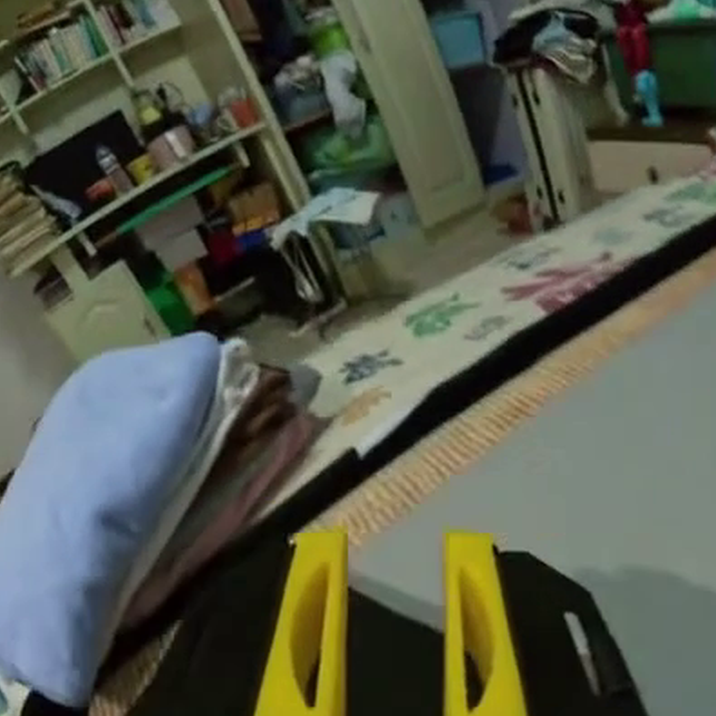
1. If I'm looking through this camera, how far away is the spot at pixel (x=454, y=240)? I need it in metres.
approximately 2.83m
2. If I'm looking through this camera, how far away is the spot at pixel (x=562, y=165)? I need it in metres.
approximately 2.17m
3. If I'm looking through this camera, how far away is the spot at pixel (x=472, y=169)? I need it in metres.
approximately 2.79m
4. If I'm looking through this camera, how far away is the spot at pixel (x=425, y=182)? I need it in metres.
approximately 2.66m
5. If I'm looking through this camera, how far away is the spot at pixel (x=67, y=363)? I need it in metres.
approximately 2.79m
6. If I'm looking through this camera, how far away is the spot at pixel (x=484, y=236)? I need it in metres.
approximately 2.79m
